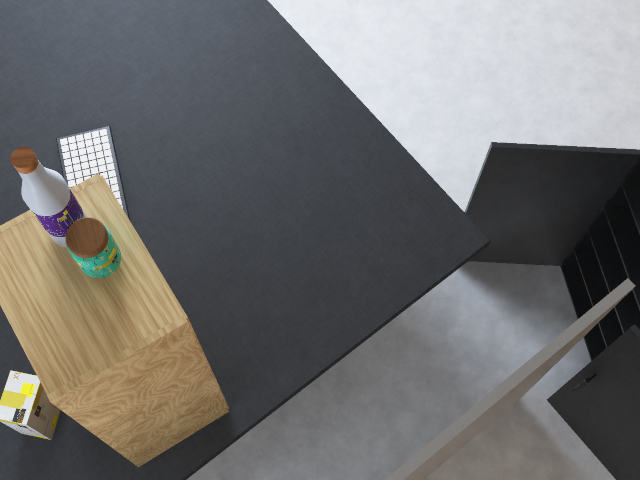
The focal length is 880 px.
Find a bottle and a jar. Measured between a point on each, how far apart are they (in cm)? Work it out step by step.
Bottle: pixel (46, 195), depth ≈ 116.7 cm
Jar: pixel (93, 247), depth ≈ 120.8 cm
Offset in the image plane ≈ 8.6 cm
Depth offset = 120.8 - 116.7 = 4.1 cm
Straight-line distance = sqrt(offset in the image plane^2 + depth offset^2) = sqrt(8.6^2 + 4.1^2) = 9.5 cm
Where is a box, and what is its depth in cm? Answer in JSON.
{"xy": [28, 406], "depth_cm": 170.1}
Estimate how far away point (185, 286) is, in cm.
197.9
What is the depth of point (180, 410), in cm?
164.5
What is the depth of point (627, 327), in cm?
233.2
